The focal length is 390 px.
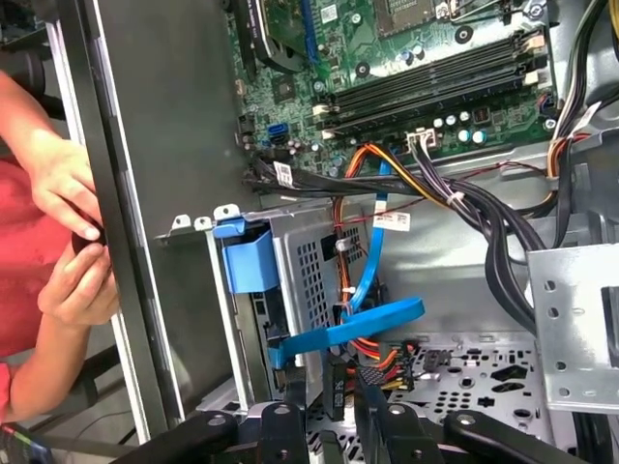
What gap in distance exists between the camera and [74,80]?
0.725 ft

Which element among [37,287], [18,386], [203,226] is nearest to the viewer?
[203,226]

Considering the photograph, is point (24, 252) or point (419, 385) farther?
point (24, 252)

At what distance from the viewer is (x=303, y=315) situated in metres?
0.22

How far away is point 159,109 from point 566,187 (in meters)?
0.25

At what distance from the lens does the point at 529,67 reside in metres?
0.24

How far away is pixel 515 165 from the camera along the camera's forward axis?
264 mm

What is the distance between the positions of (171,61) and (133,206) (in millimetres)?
125

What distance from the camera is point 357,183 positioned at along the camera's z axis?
252mm

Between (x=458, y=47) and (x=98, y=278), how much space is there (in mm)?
427

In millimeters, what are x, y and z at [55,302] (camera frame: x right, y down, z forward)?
(-292, 76, 442)

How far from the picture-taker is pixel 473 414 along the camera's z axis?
0.11m

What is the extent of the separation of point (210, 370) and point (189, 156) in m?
0.16

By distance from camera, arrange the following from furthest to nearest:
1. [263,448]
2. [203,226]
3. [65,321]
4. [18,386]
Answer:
[18,386]
[65,321]
[203,226]
[263,448]

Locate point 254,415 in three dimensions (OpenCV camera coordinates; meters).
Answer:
(-0.016, 0.055, 0.117)

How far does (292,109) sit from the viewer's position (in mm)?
332

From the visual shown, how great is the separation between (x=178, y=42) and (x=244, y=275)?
20.0 cm

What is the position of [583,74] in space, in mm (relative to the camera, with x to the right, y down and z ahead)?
(172, -100, 236)

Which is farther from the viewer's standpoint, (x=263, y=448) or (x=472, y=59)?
(x=472, y=59)

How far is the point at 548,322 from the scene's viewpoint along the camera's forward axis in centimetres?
13.8

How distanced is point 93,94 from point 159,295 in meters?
0.12

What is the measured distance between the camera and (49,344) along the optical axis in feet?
1.75

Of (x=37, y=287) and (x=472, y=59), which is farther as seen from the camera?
(x=37, y=287)
